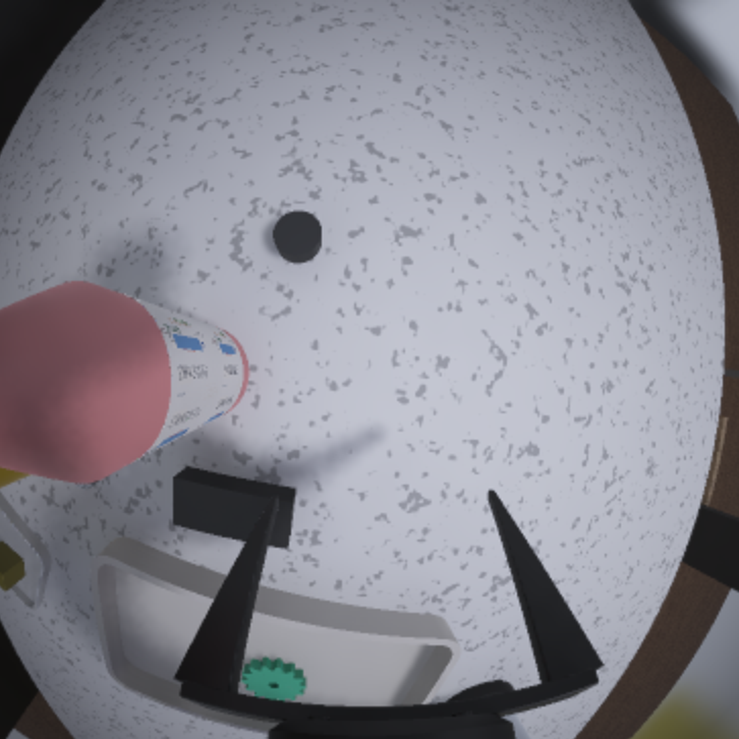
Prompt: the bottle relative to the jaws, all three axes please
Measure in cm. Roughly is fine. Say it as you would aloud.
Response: Seven centimetres to the left; nine centimetres up; six centimetres back

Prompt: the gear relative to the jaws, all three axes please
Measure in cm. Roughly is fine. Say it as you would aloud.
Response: Nine centimetres to the left; nineteen centimetres down; four centimetres back

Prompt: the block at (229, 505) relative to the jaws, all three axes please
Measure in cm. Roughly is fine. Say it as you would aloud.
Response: Nine centimetres to the left; three centimetres down; two centimetres forward

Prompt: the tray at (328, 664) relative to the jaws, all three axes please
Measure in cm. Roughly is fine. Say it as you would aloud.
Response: Five centimetres to the left; nineteen centimetres down; two centimetres back

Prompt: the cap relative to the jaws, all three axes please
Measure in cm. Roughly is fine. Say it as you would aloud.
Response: Five centimetres to the left; ten centimetres up; ten centimetres forward

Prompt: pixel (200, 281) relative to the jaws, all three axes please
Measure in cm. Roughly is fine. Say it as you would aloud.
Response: Eleven centimetres to the left; eight centimetres up; ten centimetres forward

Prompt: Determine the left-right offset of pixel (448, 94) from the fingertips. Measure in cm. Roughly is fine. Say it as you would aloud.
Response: Six centimetres to the right

